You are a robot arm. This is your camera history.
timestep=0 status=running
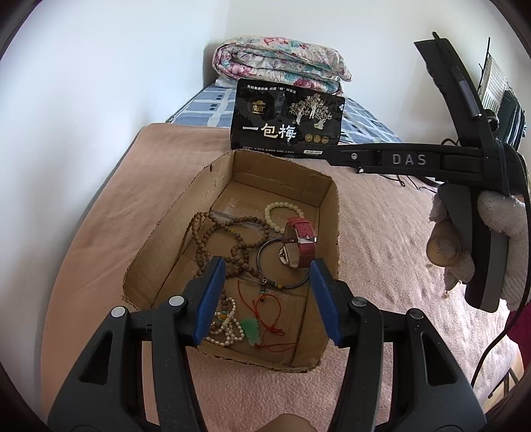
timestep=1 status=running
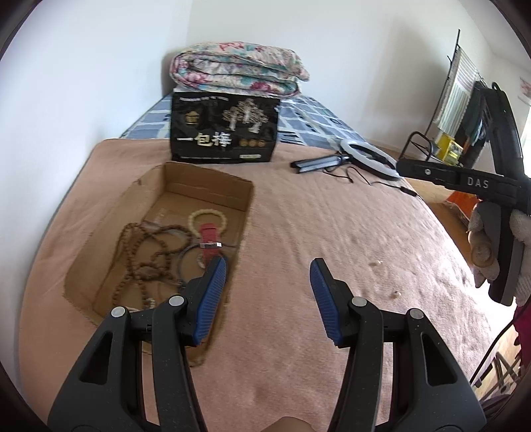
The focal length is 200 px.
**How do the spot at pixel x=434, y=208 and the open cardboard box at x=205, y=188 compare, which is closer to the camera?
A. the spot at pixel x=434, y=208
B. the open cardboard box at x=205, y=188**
B

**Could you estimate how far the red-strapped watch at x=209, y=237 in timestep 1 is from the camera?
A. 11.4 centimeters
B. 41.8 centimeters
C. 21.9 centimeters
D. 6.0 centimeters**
C

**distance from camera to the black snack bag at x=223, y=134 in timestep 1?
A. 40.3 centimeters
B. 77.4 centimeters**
A

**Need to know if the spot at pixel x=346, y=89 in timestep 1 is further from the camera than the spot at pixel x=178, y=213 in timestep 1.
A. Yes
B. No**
A

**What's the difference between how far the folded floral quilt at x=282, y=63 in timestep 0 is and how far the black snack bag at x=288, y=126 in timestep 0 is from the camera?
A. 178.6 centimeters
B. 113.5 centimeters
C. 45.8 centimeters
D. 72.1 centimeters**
C

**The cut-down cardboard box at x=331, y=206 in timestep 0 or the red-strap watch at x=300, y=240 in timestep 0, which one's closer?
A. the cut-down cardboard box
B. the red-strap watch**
B

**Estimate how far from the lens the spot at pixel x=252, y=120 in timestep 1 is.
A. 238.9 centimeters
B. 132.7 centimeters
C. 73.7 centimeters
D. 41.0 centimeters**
D

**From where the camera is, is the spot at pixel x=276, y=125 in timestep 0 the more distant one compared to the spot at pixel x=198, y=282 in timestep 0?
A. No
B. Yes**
B

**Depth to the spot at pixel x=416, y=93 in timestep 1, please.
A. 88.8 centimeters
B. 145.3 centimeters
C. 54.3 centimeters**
B

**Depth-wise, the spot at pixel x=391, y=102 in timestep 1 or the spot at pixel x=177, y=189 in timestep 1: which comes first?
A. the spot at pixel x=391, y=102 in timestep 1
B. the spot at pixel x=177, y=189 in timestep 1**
B

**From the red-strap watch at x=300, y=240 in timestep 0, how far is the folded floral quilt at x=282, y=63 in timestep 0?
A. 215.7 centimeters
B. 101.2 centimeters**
B

